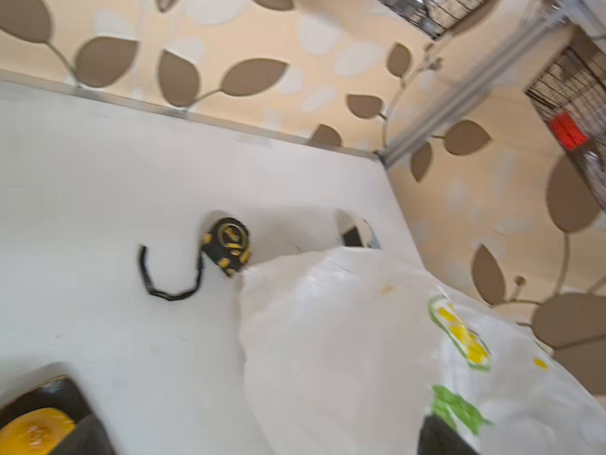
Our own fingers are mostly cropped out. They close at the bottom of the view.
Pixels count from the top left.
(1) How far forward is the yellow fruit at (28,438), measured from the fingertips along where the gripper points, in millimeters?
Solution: around 105 mm
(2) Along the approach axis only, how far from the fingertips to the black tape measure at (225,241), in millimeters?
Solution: around 358 mm
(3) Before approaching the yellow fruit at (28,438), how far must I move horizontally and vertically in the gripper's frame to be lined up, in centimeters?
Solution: left: 16.4 cm / down: 14.5 cm
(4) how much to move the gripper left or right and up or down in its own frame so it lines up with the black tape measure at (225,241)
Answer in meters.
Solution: left: 0.048 m / down: 0.133 m
